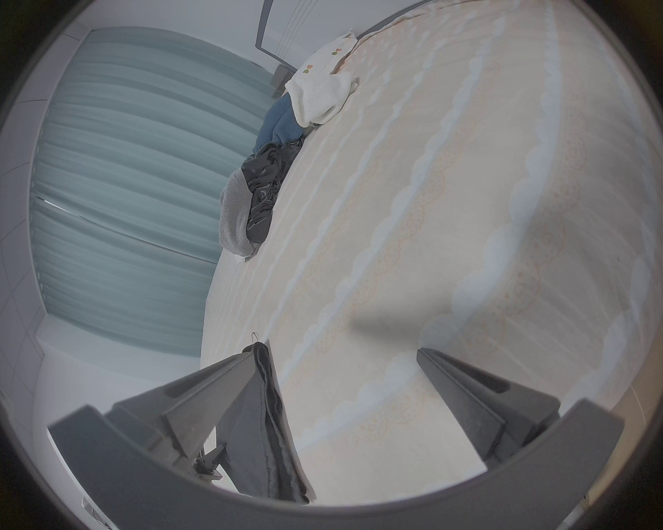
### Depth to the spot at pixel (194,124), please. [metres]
0.904 metres.

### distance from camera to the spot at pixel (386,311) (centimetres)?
11.1 centimetres.

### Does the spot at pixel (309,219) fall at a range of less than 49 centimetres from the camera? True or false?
True.

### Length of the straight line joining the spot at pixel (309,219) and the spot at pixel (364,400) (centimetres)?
20.4 centimetres.

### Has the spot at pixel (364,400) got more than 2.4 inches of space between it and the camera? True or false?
True.

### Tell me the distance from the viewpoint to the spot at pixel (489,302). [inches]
2.6 inches.

